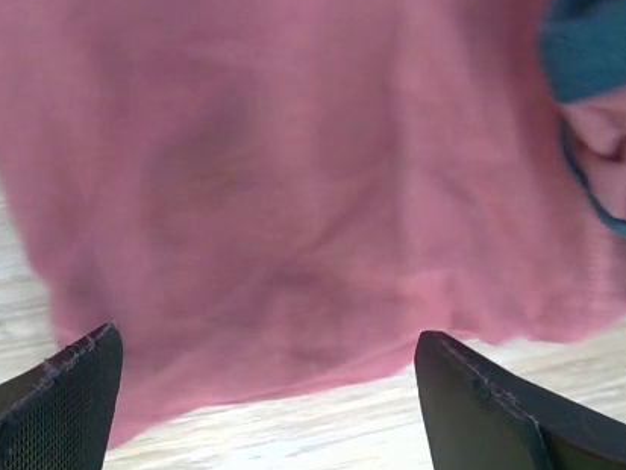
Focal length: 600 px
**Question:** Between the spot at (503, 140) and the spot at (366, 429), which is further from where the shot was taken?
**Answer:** the spot at (366, 429)

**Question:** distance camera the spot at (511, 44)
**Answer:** 15.8 cm

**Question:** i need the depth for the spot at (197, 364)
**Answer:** 16.3 cm

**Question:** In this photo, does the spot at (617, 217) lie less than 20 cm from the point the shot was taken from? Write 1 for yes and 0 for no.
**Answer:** 1

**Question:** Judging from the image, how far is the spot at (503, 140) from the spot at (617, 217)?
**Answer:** 3.7 cm

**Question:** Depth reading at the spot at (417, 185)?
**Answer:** 16.2 cm

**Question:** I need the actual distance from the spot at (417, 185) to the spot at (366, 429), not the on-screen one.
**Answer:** 10.2 cm

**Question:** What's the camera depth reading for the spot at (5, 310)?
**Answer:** 17.4 cm

